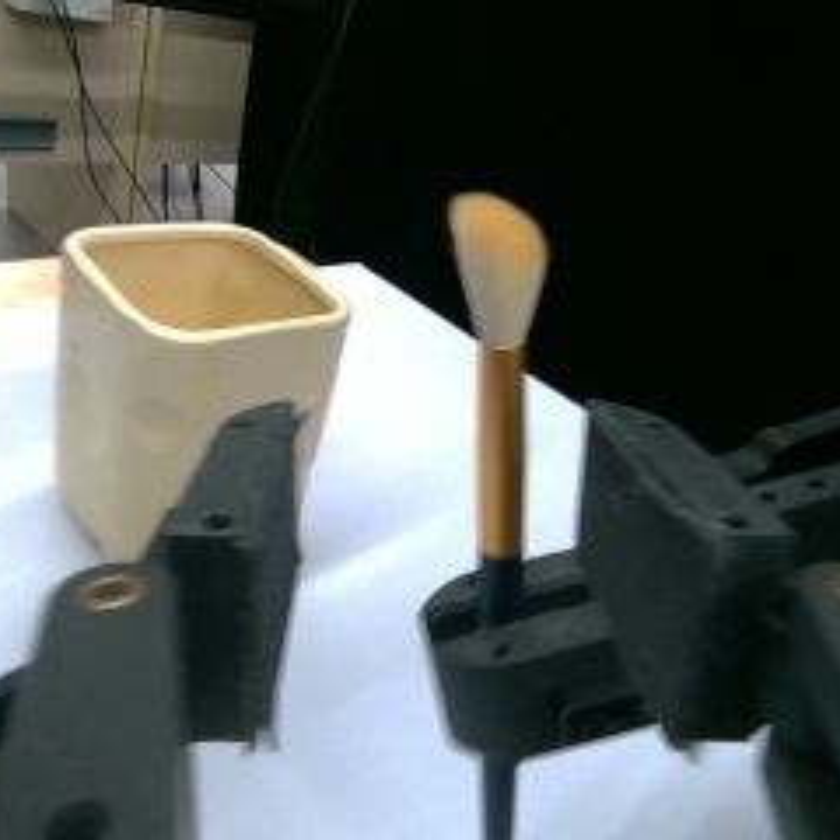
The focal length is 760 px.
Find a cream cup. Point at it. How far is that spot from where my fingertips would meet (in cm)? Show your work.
Where the fingertips would meet: pixel (429, 463), depth ≈ 11.2 cm
Cream cup: pixel (197, 376), depth ≈ 22.6 cm
Ahead = object depth − fingertip depth = 22.6 − 11.2 = 11.4 cm
Right of the fingertips ≈ -5.8 cm
Down from the fingertips ≈ -1.9 cm
Distance = √(ahead² + right² + down²) = √(11.4² + (-5.8)² + (-1.9)²) = 12.9 cm
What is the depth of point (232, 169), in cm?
183.5
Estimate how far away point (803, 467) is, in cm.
15.6
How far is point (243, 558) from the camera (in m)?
0.071
